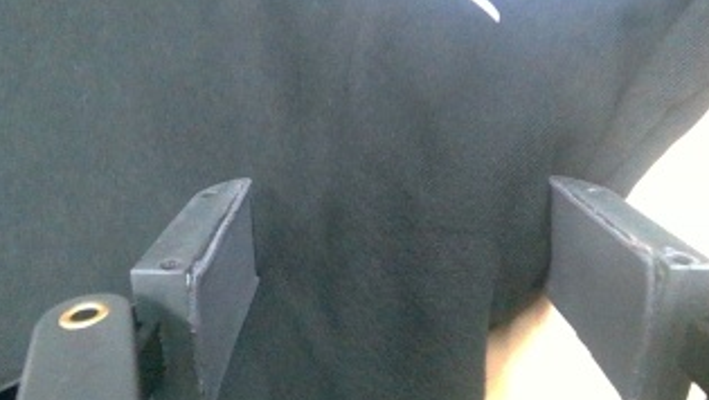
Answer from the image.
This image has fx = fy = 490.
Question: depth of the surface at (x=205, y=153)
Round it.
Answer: ~15 centimeters.

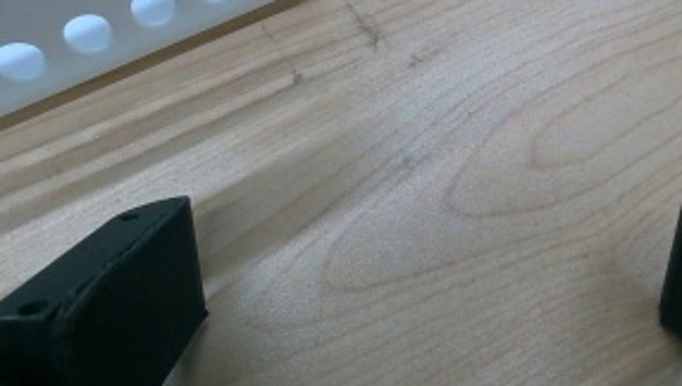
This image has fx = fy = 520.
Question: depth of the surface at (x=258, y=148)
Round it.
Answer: ~12 centimeters.

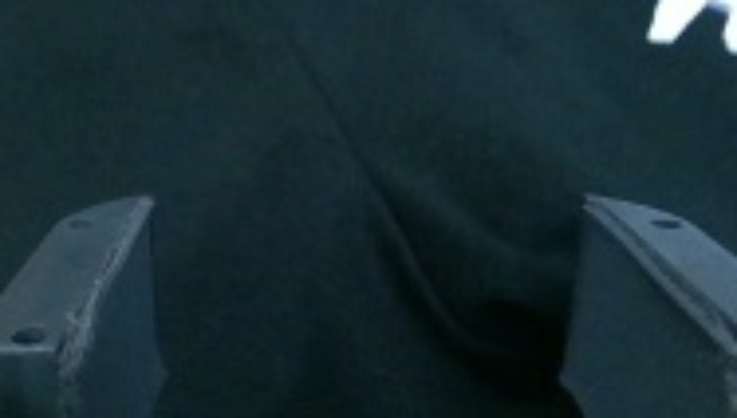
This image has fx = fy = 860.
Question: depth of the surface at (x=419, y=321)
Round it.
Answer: ~16 centimeters.

